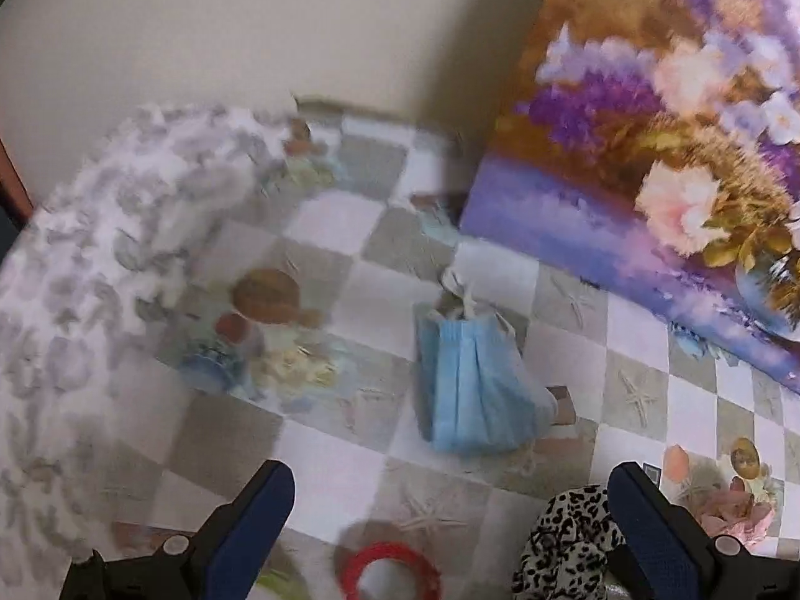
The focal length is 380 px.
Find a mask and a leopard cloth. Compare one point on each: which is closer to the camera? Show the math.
Mask: at (475, 389), depth ≈ 22.1 cm
Leopard cloth: at (565, 551), depth ≈ 17.8 cm
Compare the depths: 17.8 < 22.1
Closer to the camera: leopard cloth
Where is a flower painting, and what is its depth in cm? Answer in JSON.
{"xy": [729, 147], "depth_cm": 18.3}
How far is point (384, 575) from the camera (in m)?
0.193
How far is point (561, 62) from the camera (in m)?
0.180
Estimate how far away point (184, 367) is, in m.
0.212
